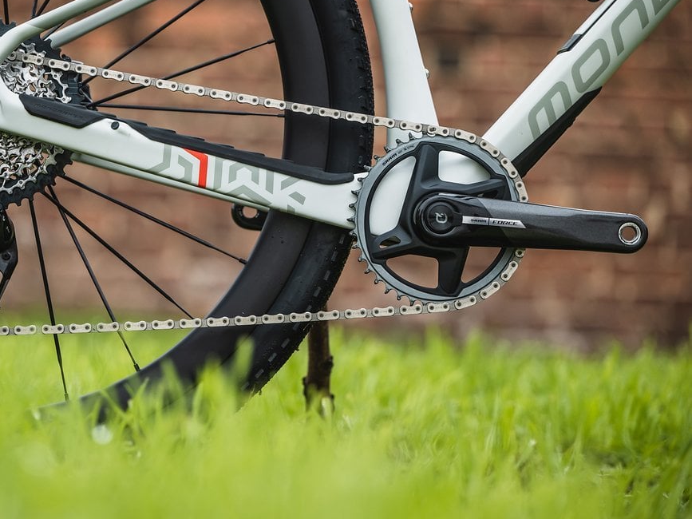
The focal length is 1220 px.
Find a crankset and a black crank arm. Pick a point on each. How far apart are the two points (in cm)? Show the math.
Crankset: at (466, 223), depth ≈ 107.8 cm
Black crank arm: at (525, 226), depth ≈ 107.7 cm
Offset across the image ≈ 5.2 cm
Depth offset = 107.8 - 107.7 = 0.1 cm
Straight-line distance = √(offset across the image² + depth offset²) = √(5.2² + 0.1²) = 5.2 cm
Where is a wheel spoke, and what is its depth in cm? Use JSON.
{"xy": [49, 297], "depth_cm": 116.5}
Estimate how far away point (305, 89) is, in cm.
110.1
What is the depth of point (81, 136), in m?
1.078
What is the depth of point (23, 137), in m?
1.084
